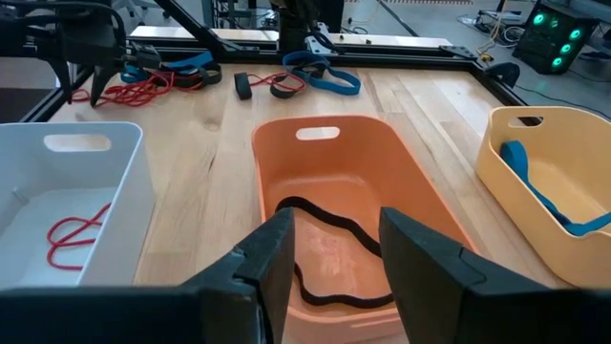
- how far till the fingertips are even with the whitish tub located at column 67, row 192
- 0.197 m.
- Camera view: the whitish tub located at column 67, row 192 left or right of the gripper?
- Left.
- Looking at the gripper, is the red-orange plastic tub located at column 353, row 192 off to its left or its right?
- Right.
- The yellow tub located at column 549, row 182 — left of the gripper or not? Reply YES or NO.
- NO.
- Along the tool's pointing axis, how far past the tip is the yellow tub located at column 549, row 182?
- 0.262 m.
